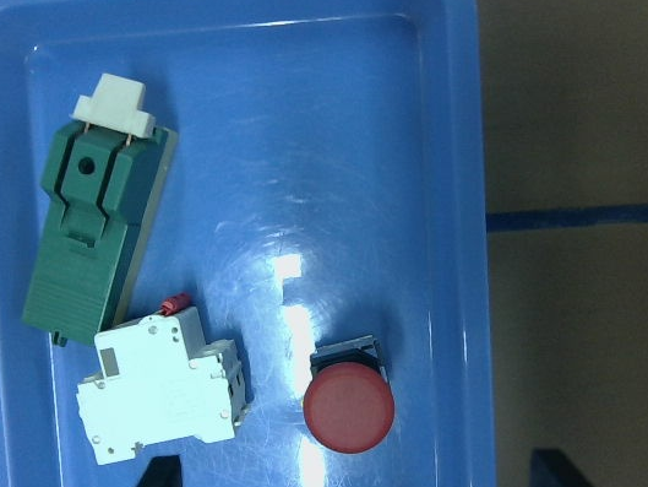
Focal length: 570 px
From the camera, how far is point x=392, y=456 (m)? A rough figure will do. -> It's 0.31 meters away.
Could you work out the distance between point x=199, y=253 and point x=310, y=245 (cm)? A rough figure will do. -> 6 centimeters or so.
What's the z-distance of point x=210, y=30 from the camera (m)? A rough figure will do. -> Roughly 0.31 meters.
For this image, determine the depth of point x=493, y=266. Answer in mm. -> I'd say 305 millimeters.
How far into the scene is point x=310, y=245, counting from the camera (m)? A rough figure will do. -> Looks like 0.31 meters.
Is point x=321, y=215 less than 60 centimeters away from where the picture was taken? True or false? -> true
